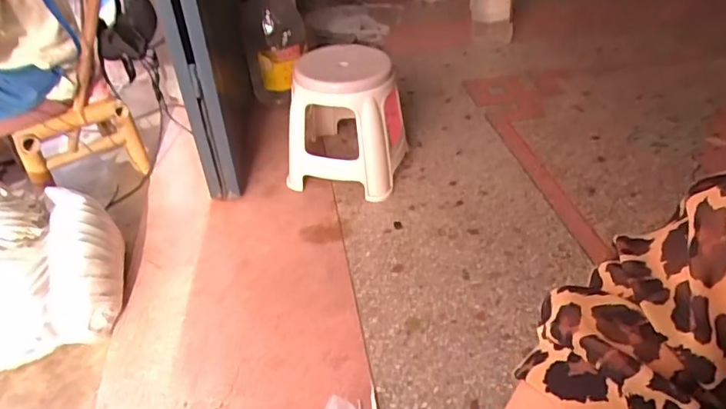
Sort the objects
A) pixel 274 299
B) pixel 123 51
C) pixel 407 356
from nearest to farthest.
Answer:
pixel 407 356 < pixel 274 299 < pixel 123 51

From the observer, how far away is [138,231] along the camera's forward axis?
54.91 inches

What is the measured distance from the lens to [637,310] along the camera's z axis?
10.96 inches

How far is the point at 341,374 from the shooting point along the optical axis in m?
1.01

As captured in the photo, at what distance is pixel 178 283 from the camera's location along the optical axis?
124.1 centimetres

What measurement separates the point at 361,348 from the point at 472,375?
0.704 feet

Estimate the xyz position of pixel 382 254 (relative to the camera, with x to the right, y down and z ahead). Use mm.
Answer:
(47, 118, 1284)

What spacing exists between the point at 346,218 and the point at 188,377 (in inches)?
22.93

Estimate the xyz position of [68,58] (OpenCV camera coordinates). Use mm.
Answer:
(-722, -359, 1322)

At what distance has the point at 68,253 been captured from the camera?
1.08m

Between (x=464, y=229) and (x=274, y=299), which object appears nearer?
(x=274, y=299)

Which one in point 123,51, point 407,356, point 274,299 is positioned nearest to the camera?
point 407,356

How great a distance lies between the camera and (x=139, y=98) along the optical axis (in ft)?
6.62

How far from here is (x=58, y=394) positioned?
1.04 meters

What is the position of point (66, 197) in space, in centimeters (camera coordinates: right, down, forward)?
(-67.4, -1.5, 122.5)

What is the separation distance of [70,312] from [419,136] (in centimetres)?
119.5

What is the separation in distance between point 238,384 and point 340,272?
342 mm

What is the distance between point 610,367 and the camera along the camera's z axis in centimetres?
26.8

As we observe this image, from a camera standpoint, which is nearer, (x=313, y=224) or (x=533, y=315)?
(x=533, y=315)

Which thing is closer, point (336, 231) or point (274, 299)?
point (274, 299)

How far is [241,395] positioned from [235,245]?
437 millimetres

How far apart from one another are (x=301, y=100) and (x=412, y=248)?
48.2 centimetres

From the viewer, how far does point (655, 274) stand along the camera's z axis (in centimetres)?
27.7
